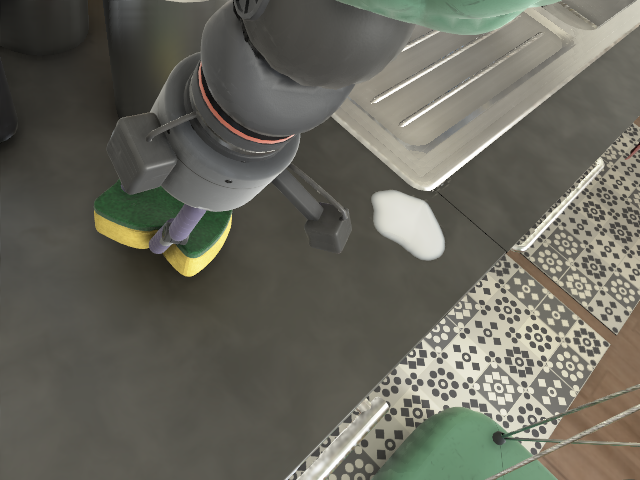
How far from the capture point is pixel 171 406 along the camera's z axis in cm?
40.6

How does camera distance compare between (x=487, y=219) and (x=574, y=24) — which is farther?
(x=574, y=24)

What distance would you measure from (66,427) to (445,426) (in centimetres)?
94.3

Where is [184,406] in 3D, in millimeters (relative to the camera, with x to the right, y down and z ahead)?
(-100, 123, 408)

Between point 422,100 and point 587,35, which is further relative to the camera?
point 587,35

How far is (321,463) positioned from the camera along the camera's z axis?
1.965ft

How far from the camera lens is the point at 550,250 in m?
1.786

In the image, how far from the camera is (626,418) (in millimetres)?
1511

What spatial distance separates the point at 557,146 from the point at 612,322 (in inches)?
47.96

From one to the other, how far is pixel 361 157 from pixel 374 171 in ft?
0.071

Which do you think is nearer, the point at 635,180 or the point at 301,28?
the point at 301,28

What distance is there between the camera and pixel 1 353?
39.9 centimetres

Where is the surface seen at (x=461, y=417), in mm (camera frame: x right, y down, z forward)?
(304, 381, 1190)

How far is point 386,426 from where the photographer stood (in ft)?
4.386

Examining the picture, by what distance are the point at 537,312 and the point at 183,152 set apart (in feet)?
5.052

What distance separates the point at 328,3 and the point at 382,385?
1282 mm

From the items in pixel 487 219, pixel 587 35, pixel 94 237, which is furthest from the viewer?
pixel 587 35

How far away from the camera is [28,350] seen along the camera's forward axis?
404 mm

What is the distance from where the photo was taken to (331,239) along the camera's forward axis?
0.353 metres

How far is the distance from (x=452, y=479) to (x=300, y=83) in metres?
1.053

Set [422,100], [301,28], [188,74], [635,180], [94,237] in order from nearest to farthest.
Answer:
1. [301,28]
2. [188,74]
3. [94,237]
4. [422,100]
5. [635,180]

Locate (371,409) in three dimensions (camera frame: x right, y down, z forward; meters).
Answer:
(0.060, 0.197, 0.646)

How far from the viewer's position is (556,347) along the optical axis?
5.189ft
